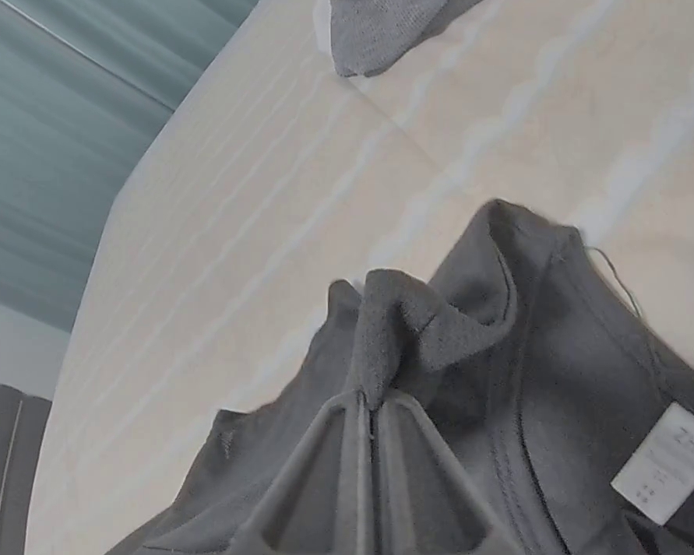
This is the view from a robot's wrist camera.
[request] Who's closer to the camera, the point at [59, 119] or the point at [383, 1]?
[reply] the point at [383, 1]
[request] Give me the range from the camera to the point at [486, 236].
[reply] about 15.0 cm
[request] how far the point at [501, 220] from the point at [383, 1]
[reply] about 21.7 cm
[request] Depth reading at the point at [501, 220]?
[reply] about 15.5 cm
[request] Estimate how far from the lens the point at [260, 307] is.
[reply] about 29.3 cm
[request] Estimate the distance from the camera to the point at [299, 104].
[reply] about 38.8 cm
